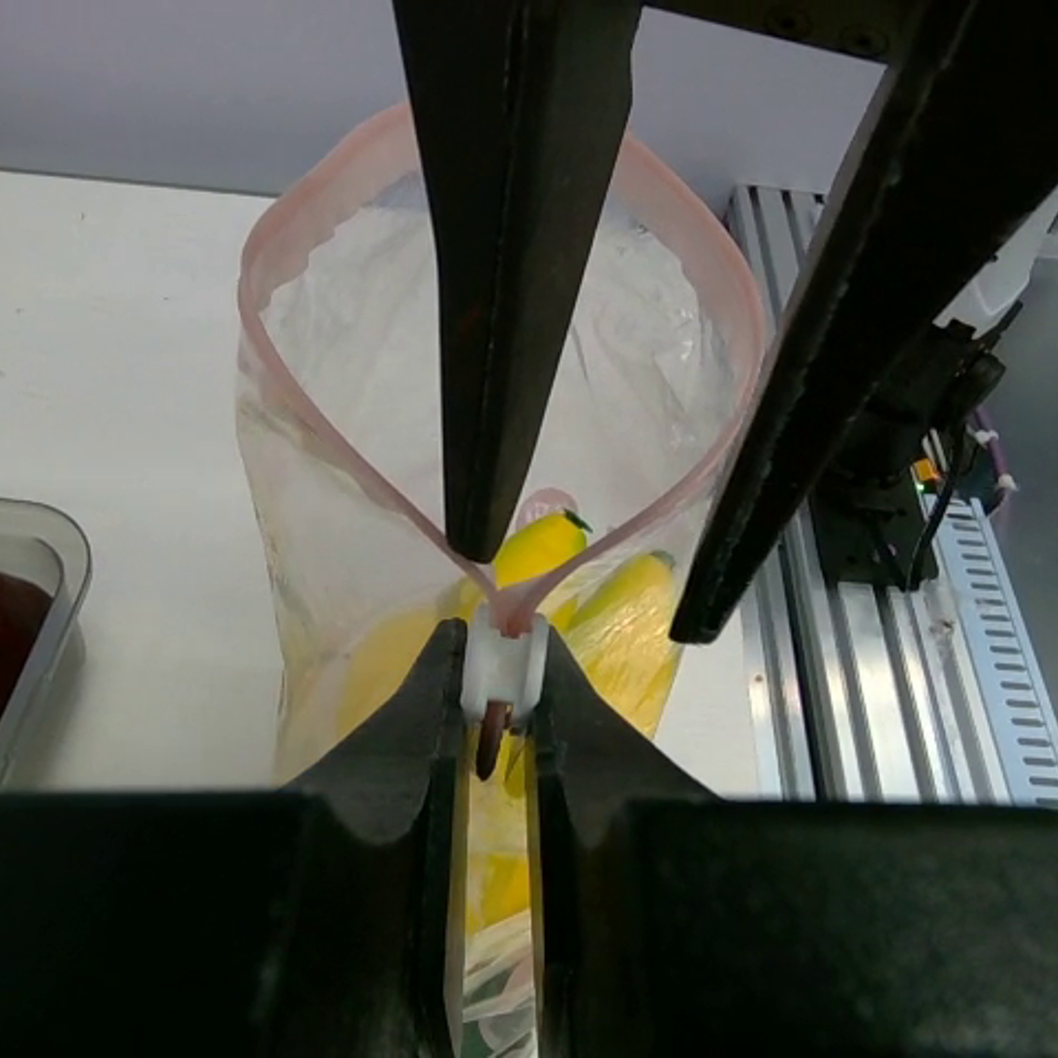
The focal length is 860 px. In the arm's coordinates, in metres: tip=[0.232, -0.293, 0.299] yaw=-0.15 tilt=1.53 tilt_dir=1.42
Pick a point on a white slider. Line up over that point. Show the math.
White slider: pixel (508, 653)
Where the gripper would land: (505, 648)
Offset right in the picture: about -0.001 m
Offset up in the picture: about -0.016 m
Picture right, in the arm's axes = (cos(yaw), sin(yaw)) = (cos(-0.15), sin(-0.15)) = (0.989, -0.149)
Picture up, in the arm's axes = (-sin(yaw), cos(yaw)) = (0.149, 0.989)
Move = offset right * picture right + offset up * picture up = -0.001 * (0.989, -0.149) + (-0.016) * (0.149, 0.989) = (-0.003, -0.016) m
Goal = tip + move = (0.232, -0.293) + (-0.003, -0.016) = (0.229, -0.309) m
Distance to move = sqrt((-0.003)^2 + (-0.016)^2) = 0.016 m
Lined up to begin with (within 0.02 m)? 0.016 < 0.02, so yes
